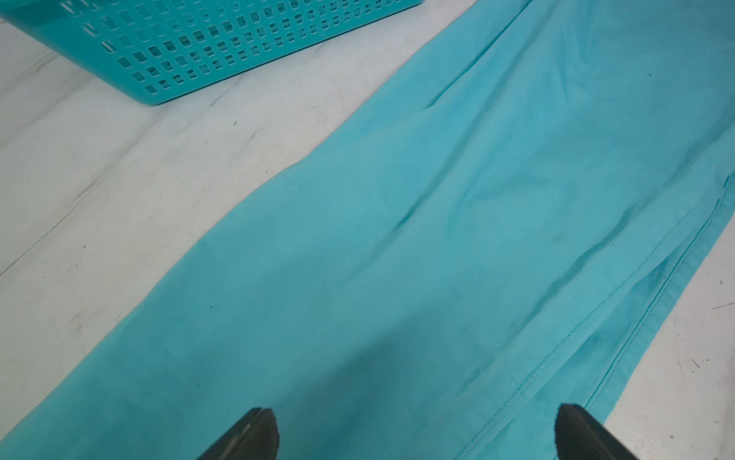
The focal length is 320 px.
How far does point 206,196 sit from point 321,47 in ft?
0.525

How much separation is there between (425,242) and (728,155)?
0.231m

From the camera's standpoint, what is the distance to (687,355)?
0.565ft

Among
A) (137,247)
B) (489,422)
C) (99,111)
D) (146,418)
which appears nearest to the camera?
(489,422)

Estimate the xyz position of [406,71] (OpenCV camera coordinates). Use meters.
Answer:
(0.034, -0.120, 0.258)

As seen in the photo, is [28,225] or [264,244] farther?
[28,225]

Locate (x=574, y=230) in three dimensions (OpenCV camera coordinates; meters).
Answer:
(0.139, 0.000, 0.200)

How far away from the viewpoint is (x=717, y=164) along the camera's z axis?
0.203 m

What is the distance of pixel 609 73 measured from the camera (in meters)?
0.248

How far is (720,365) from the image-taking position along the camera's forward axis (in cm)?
16.9

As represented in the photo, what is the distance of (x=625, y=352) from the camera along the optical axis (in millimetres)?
173

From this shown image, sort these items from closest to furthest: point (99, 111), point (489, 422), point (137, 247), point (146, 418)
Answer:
1. point (489, 422)
2. point (146, 418)
3. point (137, 247)
4. point (99, 111)

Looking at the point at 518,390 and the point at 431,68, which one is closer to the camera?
the point at 518,390

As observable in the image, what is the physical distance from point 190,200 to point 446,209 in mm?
184

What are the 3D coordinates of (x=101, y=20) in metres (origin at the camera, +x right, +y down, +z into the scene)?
(-0.165, -0.123, 0.222)

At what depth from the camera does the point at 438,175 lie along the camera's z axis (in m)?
0.226

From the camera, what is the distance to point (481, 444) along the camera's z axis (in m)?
0.161

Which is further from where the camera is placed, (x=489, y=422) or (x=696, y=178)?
(x=696, y=178)

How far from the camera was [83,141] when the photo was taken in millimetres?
276

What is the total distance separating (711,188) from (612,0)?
187 millimetres

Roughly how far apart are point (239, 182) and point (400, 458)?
0.659ft

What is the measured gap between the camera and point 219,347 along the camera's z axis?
0.657 feet

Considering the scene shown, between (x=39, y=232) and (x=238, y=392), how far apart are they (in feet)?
0.604
